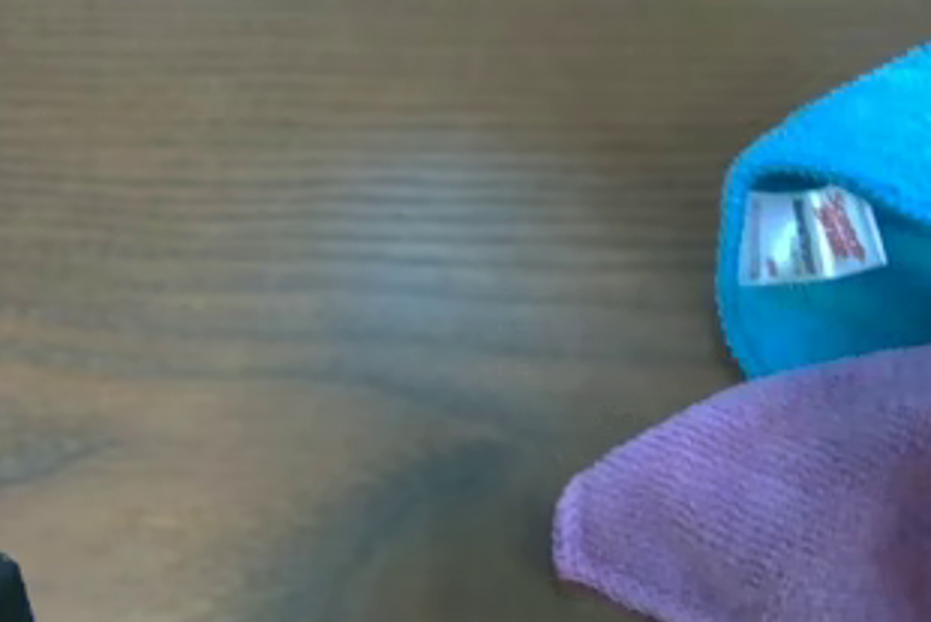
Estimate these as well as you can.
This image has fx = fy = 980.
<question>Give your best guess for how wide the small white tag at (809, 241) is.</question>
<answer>Best guess: 3cm.</answer>
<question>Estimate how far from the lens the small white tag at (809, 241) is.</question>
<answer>That's 21cm.</answer>
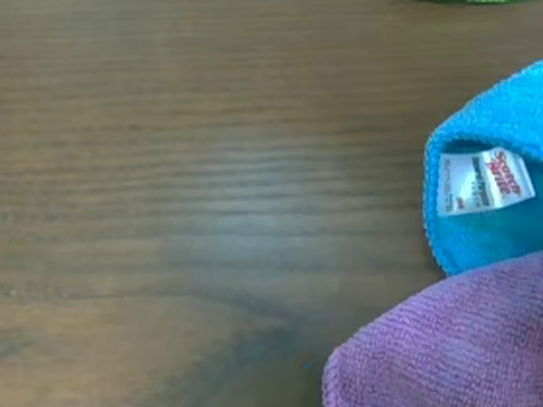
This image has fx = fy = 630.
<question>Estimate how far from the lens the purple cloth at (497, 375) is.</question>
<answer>That's 16cm.</answer>
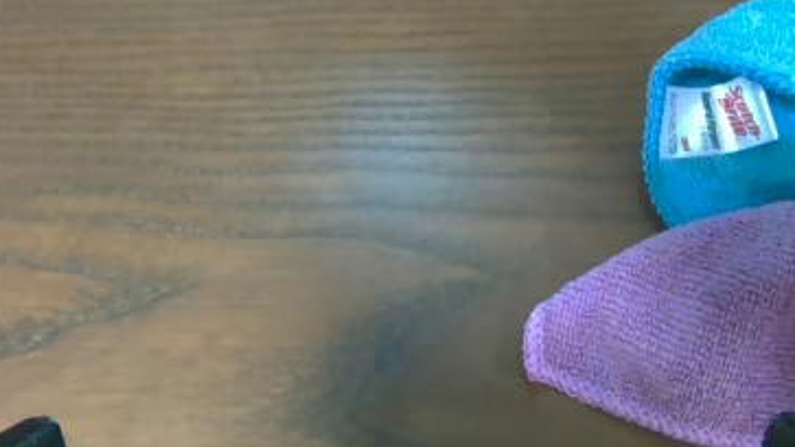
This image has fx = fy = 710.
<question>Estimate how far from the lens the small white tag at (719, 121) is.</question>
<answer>That's 20cm.</answer>
